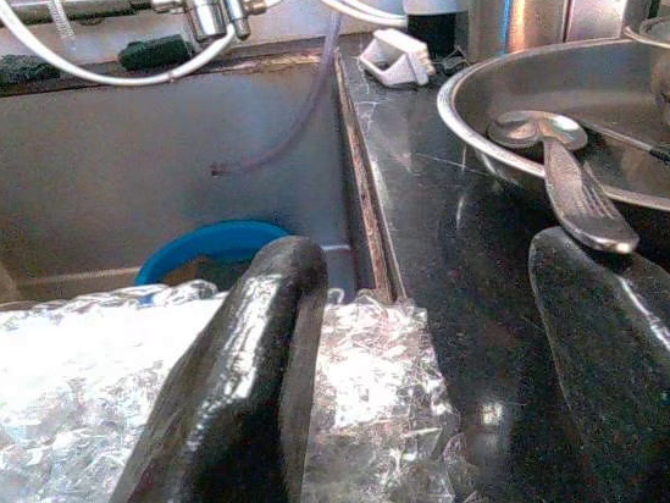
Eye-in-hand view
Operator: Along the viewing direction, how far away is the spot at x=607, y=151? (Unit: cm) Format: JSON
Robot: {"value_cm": 18.6}
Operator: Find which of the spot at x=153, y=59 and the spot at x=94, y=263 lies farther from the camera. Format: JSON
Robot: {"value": "spot at x=94, y=263"}
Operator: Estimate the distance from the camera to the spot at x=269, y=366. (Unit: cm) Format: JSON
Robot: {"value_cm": 6.4}
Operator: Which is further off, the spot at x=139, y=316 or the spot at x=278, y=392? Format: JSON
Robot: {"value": "spot at x=139, y=316"}
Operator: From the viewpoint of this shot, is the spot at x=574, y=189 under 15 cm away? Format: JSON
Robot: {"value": true}
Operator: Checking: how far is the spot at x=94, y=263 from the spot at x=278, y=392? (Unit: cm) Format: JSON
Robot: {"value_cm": 57.3}
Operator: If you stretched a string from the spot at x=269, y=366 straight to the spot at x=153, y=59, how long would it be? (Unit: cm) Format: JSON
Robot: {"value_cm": 46.7}
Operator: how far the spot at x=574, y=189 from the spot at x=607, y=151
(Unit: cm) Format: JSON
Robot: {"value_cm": 10.2}
